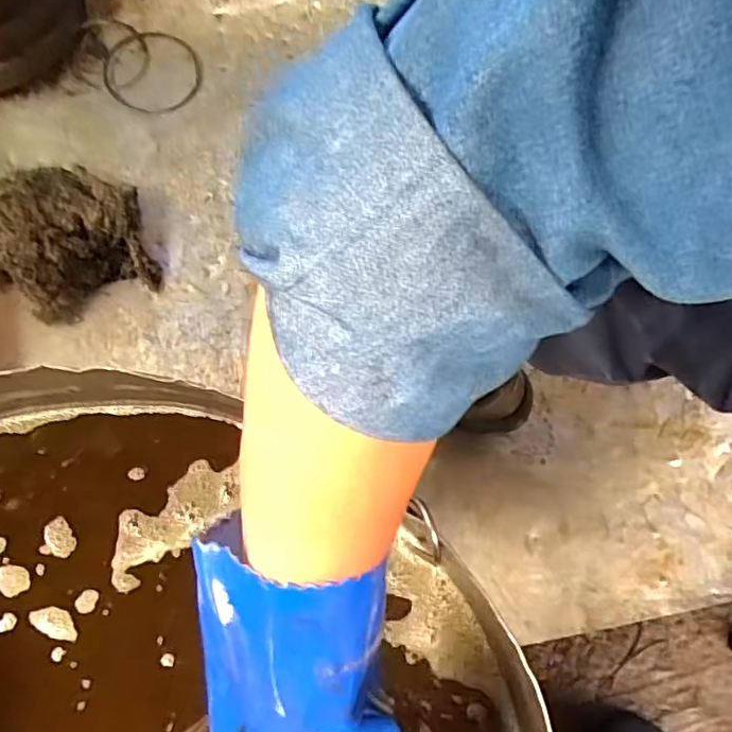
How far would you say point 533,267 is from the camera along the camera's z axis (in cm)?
16.1

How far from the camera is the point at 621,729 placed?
629 millimetres

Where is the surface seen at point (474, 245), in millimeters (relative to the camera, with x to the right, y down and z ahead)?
(26, -29, 153)

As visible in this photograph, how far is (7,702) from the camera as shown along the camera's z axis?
1.324 feet

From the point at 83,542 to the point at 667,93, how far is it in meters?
0.43

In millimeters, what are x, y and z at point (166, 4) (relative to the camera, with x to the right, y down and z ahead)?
(-287, -518, 919)

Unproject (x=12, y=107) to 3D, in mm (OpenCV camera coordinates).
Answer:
(-485, -354, 874)

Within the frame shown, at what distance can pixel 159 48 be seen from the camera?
908 millimetres

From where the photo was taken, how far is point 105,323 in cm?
78.4

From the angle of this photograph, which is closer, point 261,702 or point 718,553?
point 261,702

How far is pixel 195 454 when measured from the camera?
18.26 inches

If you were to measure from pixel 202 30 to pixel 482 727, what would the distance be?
921 mm

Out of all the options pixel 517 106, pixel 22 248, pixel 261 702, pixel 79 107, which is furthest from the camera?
pixel 79 107

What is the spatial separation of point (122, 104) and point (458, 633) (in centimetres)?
81.1

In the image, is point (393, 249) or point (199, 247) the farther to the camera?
point (199, 247)

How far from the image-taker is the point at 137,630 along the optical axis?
1.382ft

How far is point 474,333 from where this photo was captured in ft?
0.55

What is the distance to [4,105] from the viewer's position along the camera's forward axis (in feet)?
2.86

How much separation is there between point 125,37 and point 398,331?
944 millimetres

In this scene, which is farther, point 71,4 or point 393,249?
point 71,4

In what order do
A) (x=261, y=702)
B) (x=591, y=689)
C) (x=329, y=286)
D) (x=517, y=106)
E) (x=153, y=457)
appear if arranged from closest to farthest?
1. (x=517, y=106)
2. (x=329, y=286)
3. (x=261, y=702)
4. (x=153, y=457)
5. (x=591, y=689)

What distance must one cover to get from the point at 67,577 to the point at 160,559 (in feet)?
0.20

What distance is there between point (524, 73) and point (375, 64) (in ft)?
0.13
